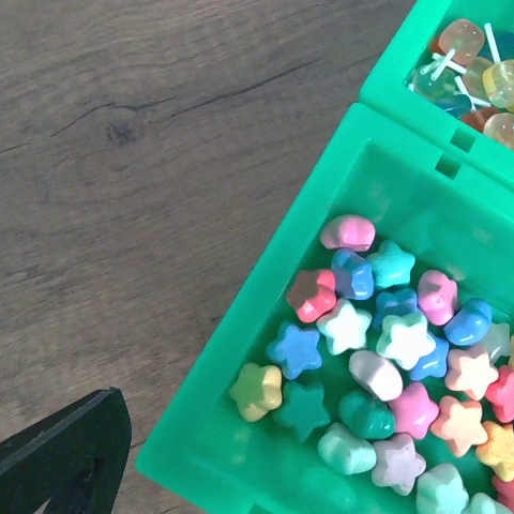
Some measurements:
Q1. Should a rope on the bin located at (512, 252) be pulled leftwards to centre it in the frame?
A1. yes

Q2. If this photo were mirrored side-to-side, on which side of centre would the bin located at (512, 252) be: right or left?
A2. left

